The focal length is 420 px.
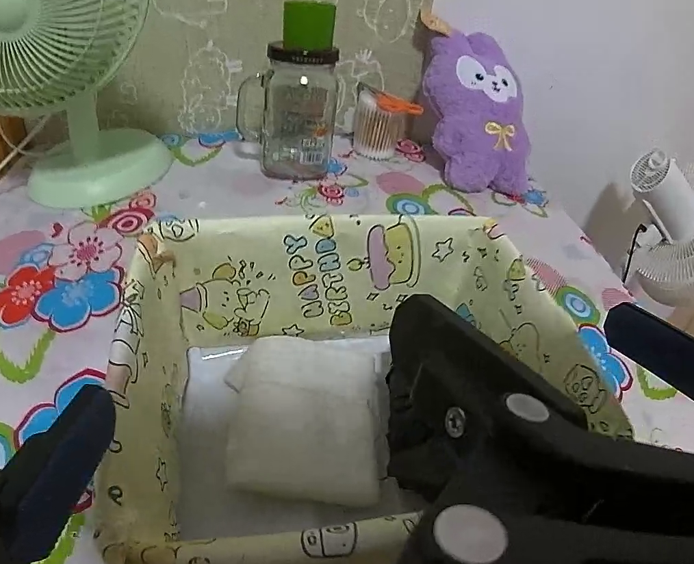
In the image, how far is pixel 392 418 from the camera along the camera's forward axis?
205mm

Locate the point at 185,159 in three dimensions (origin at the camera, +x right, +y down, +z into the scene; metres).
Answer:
(-0.184, -0.141, 0.445)

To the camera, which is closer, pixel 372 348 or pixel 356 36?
pixel 372 348

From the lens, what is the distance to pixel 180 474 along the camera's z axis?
0.18 metres

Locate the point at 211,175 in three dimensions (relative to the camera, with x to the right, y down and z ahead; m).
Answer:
(-0.144, -0.114, 0.424)

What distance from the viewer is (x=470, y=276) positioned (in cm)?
24.7

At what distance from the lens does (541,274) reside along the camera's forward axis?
1.226 feet

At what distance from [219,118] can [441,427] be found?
53.3 centimetres

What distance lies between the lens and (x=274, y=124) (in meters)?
0.39

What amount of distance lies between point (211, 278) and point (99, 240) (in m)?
0.19

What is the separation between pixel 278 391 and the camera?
20.0cm

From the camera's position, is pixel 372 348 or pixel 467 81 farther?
pixel 467 81

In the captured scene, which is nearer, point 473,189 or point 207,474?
point 207,474

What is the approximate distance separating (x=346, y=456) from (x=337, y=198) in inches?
11.27

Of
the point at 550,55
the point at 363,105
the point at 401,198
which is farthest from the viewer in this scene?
the point at 550,55

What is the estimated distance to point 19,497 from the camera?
0.176 ft

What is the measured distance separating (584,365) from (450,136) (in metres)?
0.36

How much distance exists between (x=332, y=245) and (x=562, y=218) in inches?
15.00

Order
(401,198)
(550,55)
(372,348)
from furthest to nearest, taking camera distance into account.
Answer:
(550,55)
(401,198)
(372,348)

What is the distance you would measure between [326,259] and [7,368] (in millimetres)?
223

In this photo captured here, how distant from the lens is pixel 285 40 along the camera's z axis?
1.162 feet

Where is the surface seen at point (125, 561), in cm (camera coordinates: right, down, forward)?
(-5.3, 7.3, 8.0)

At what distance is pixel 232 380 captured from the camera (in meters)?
0.23
